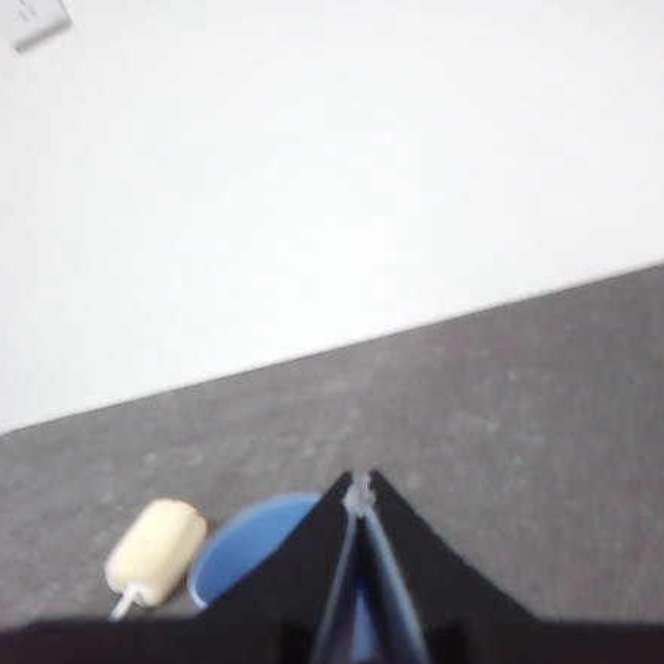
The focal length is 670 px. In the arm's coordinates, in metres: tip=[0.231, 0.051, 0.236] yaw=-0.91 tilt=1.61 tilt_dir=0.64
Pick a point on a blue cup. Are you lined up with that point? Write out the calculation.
Blue cup: at (257, 531)
Going straight down, the gripper lands: below the image
Error right in the image ≈ -0.098 m
Error up in the image ≈ 0.213 m
Image right, in the arm's axes = (cos(yaw), sin(yaw)) = (cos(-0.91), sin(-0.91)) = (0.614, -0.790)
Image up, in the arm's axes = (-sin(yaw), cos(yaw)) = (0.790, 0.614)
Move = error right × image right + error up × image up = -0.098 × (0.614, -0.790) + 0.213 × (0.790, 0.614) = (0.108, 0.208) m
Goal = tip + move = (0.231, 0.051) + (0.108, 0.208) = (0.339, 0.259) m
Distance to move = √(0.108² + 0.208²) = 0.234 m
Lined up (within 0.02 m)? 0.234 ≥ 0.02, so no
